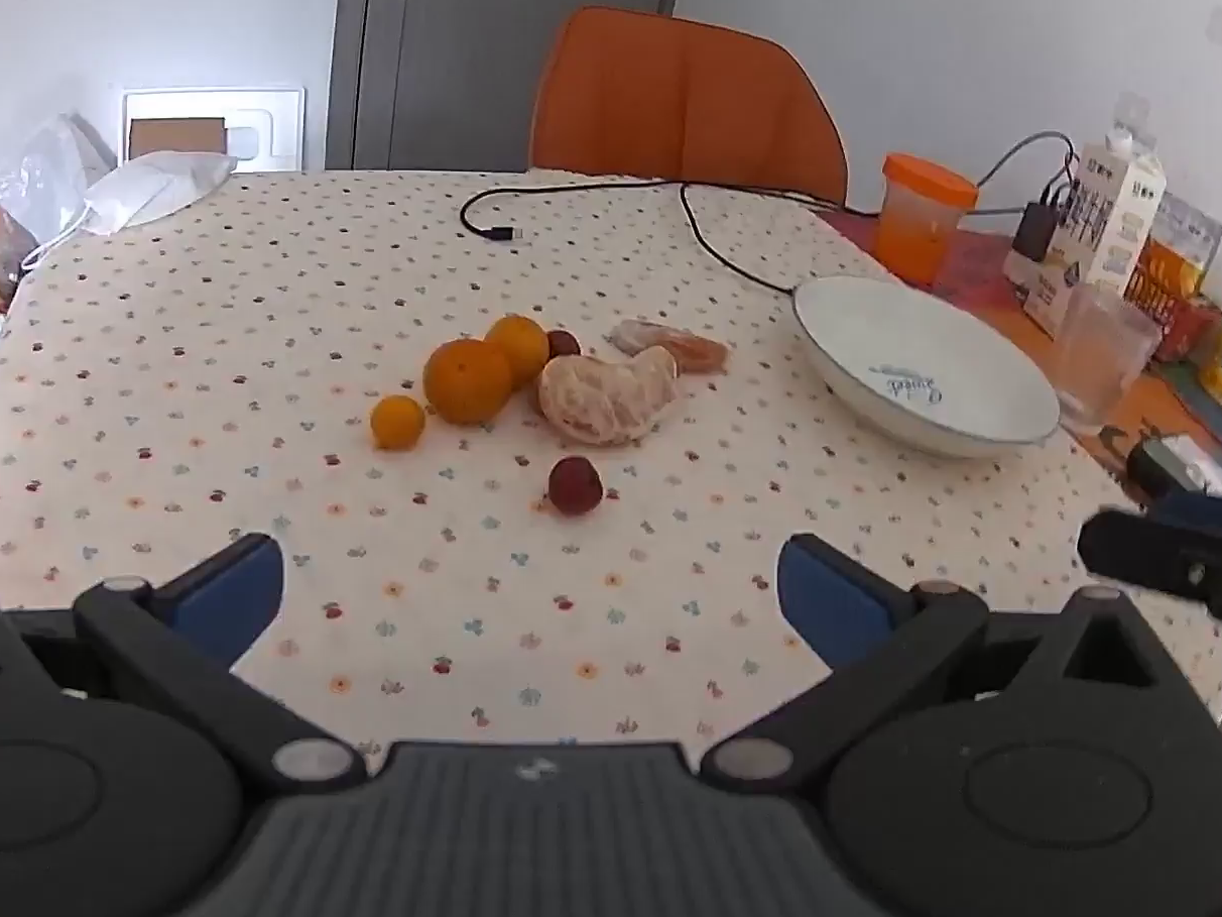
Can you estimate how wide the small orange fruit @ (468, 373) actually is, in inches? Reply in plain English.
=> The small orange fruit @ (468, 373) measures 1.7 inches across.
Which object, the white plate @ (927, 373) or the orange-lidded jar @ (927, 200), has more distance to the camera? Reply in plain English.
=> In terms of distance to the camera, between the white plate @ (927, 373) and the orange-lidded jar @ (927, 200) the larger belongs to the orange-lidded jar.
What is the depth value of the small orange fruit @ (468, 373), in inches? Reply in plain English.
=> The small orange fruit @ (468, 373) lies at roughly 14.1 inches from the camera.
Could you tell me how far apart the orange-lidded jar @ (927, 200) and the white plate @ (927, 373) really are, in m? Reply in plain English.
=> Measured in 3D, the distance from the orange-lidded jar @ (927, 200) to the white plate @ (927, 373) is 0.233 metres.
